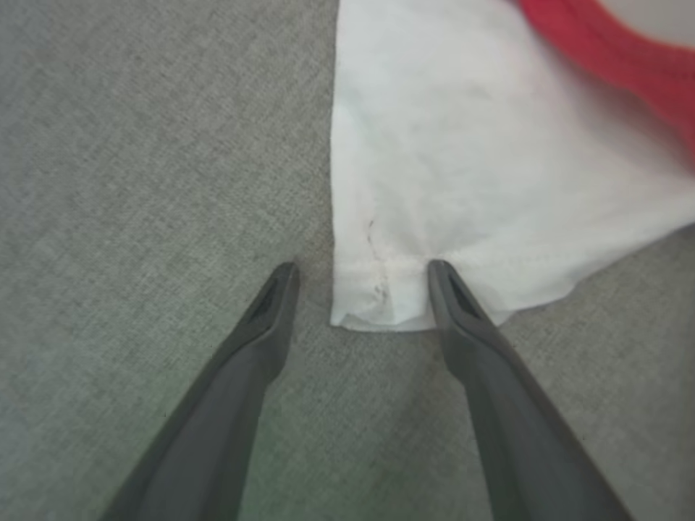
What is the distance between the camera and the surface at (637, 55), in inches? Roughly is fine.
Somewhere near 3 in.
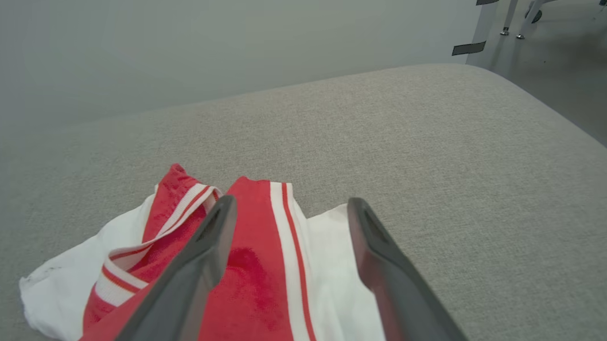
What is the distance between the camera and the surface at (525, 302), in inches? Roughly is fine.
Somewhere near 7 in.
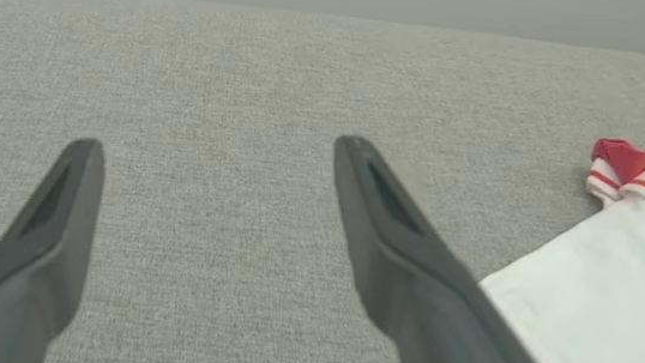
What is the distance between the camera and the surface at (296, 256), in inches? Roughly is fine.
Somewhere near 10 in.
